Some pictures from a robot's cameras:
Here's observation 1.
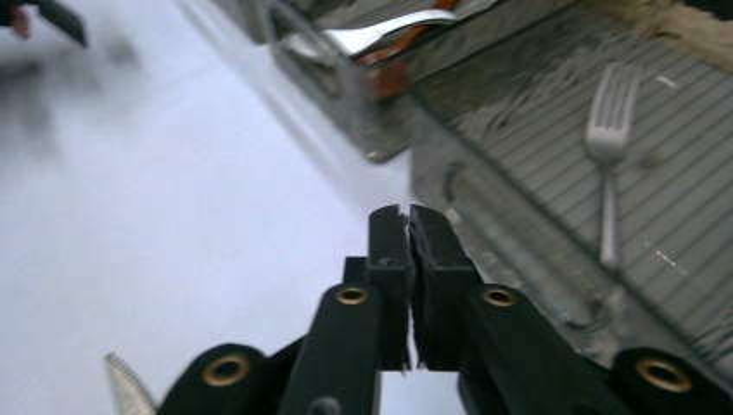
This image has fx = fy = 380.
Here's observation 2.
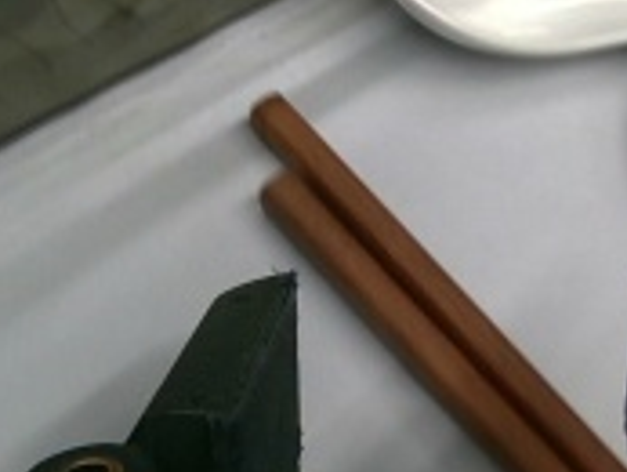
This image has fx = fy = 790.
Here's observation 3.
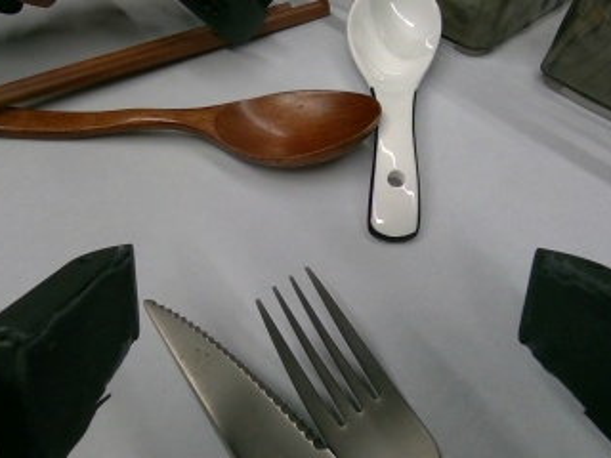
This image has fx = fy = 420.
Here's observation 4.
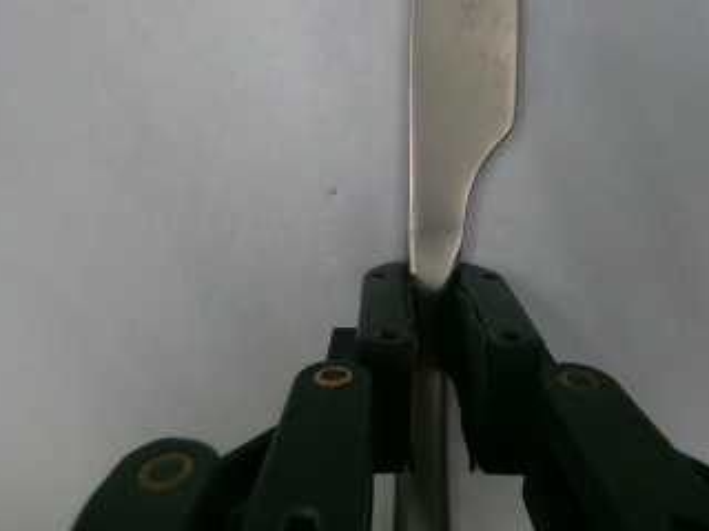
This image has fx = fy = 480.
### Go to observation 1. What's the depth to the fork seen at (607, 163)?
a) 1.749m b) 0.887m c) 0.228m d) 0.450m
c)

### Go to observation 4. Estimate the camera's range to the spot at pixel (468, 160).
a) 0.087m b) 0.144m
a)

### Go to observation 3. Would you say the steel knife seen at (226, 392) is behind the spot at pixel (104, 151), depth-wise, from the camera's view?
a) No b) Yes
a)

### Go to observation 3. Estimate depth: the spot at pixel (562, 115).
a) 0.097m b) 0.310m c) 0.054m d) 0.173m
d)

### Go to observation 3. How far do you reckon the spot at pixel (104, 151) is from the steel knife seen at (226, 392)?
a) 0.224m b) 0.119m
b)

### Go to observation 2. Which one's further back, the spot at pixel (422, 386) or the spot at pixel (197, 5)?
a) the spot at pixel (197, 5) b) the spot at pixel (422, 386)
a)

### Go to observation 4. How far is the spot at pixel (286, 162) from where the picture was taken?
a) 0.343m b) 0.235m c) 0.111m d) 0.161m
c)

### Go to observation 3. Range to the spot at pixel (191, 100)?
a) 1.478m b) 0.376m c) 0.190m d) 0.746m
c)

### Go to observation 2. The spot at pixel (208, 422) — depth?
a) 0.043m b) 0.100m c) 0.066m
c)

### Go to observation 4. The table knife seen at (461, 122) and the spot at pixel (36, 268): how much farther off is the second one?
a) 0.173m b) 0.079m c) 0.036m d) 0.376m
c)

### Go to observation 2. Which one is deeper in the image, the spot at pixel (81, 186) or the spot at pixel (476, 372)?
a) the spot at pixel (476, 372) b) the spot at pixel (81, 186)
b)

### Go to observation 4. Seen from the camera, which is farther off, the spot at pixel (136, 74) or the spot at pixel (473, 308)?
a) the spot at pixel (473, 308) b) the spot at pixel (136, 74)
b)

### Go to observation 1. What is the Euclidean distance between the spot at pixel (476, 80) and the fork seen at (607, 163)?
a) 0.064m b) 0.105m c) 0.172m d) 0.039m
b)

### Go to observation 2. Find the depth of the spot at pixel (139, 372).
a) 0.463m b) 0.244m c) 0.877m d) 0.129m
d)

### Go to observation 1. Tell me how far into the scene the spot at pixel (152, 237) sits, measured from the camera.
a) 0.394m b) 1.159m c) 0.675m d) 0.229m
d)

